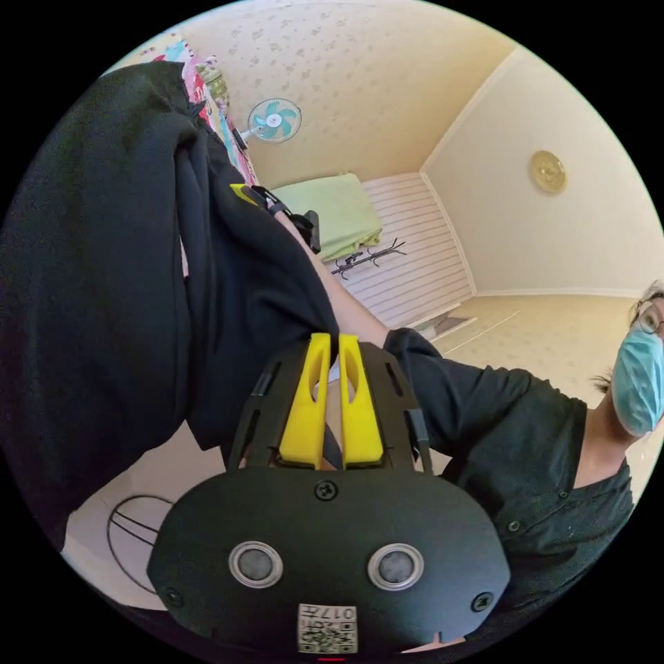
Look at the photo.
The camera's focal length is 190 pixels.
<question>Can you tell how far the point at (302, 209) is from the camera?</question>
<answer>2.02 meters.</answer>
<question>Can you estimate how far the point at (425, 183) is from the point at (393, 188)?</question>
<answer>0.63 meters.</answer>
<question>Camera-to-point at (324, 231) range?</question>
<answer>2.14 meters.</answer>
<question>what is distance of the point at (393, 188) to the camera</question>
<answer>2.39 meters.</answer>
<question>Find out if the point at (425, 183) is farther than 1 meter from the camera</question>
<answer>Yes.</answer>
